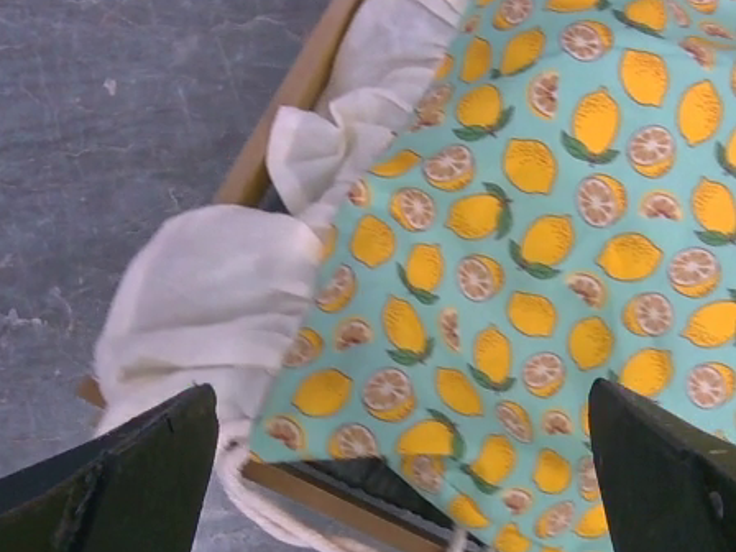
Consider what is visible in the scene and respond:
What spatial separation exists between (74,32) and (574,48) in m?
0.31

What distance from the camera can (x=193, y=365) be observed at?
24.8 cm

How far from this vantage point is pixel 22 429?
0.36 meters

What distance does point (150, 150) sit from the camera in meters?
0.40

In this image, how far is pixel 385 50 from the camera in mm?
301

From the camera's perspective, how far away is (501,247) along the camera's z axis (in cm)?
24.2

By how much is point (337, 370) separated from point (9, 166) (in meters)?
0.27

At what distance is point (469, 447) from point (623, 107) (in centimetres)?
14.2

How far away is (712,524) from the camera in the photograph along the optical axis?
0.09 m

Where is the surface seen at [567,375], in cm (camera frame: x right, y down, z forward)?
(7.6, 3.8, 23.9)

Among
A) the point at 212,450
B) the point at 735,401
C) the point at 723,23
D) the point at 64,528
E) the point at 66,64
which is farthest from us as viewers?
the point at 66,64

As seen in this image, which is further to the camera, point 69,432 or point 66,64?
point 66,64

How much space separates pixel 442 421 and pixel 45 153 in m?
0.29

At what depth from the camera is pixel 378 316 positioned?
0.790ft

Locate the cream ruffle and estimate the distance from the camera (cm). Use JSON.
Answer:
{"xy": [204, 301], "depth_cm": 25.3}

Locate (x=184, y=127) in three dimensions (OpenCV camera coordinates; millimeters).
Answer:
(-111, -90, 408)

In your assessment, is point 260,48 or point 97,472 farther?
point 260,48

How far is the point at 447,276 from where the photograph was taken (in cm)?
24.2
